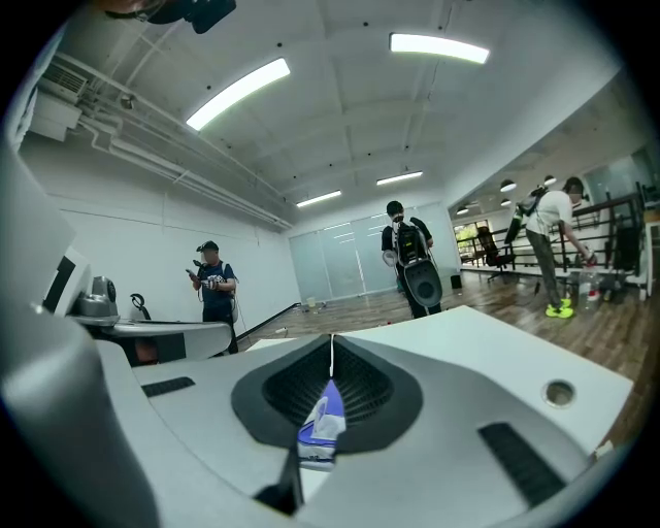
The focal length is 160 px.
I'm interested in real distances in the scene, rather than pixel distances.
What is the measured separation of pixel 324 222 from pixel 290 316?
119.75 inches

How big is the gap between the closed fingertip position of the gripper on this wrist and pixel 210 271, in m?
2.077

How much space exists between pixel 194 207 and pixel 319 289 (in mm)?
3921

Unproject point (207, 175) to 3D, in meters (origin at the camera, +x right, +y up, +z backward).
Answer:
(-2.392, 1.651, -2.321)

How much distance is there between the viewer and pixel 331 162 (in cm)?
368.2

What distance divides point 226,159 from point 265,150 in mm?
822

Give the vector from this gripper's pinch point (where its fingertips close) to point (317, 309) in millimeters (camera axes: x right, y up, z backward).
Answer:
(-375, -1253, -3932)

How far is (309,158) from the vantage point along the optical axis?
3353 mm

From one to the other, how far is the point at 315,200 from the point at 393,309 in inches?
122.04

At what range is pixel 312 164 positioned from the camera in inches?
142.14

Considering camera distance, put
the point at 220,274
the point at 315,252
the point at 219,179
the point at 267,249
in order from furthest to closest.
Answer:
the point at 315,252, the point at 267,249, the point at 219,179, the point at 220,274

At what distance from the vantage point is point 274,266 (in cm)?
429.8

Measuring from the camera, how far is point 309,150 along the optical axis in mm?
3074

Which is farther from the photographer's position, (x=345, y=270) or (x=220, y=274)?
(x=345, y=270)

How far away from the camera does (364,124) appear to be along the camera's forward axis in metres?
2.544

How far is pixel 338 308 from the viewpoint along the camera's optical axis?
3682 mm

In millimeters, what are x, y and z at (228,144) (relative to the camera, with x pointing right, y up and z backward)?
(-1986, 2244, -2262)

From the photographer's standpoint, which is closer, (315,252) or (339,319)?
(339,319)

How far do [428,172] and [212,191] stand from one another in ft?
19.421

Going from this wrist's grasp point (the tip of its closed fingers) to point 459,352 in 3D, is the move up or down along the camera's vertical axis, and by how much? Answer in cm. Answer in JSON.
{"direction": "down", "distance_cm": 16.9}

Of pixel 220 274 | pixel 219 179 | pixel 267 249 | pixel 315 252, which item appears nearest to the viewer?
pixel 220 274

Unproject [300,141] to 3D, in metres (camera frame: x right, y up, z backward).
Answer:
(-0.646, 2.505, -2.771)

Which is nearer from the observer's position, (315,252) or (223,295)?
(223,295)

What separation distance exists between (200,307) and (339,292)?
11.985 feet

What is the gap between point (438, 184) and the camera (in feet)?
13.816

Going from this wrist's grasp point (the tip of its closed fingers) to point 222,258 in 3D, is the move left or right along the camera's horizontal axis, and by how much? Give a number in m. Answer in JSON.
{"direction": "left", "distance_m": 2.140}

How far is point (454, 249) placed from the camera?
406.8 centimetres
